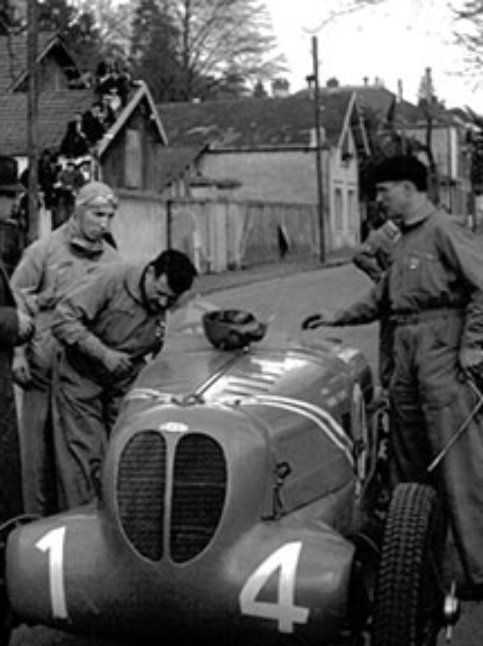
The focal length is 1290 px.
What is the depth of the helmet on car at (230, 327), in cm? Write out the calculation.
Edges: (203, 329), (267, 329)
Physical span ≈ 26.9 cm
Span in pixels = 267 − 203 = 64 px
Depth = focal length × physical span ÷ span in pixels = 1290 × 26.9 ÷ 64 = 542.2 cm
